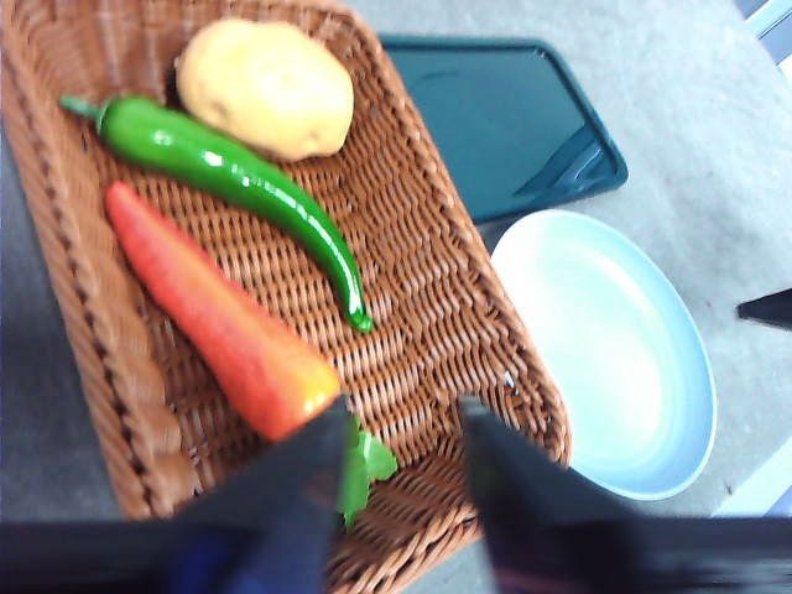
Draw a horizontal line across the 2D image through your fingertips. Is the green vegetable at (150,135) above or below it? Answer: above
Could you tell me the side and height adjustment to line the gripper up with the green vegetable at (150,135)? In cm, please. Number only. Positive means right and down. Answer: (-11.9, -5.0)
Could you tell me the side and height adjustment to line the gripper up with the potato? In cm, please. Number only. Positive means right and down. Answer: (-7.2, -7.4)
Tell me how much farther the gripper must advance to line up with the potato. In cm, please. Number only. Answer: 19.3
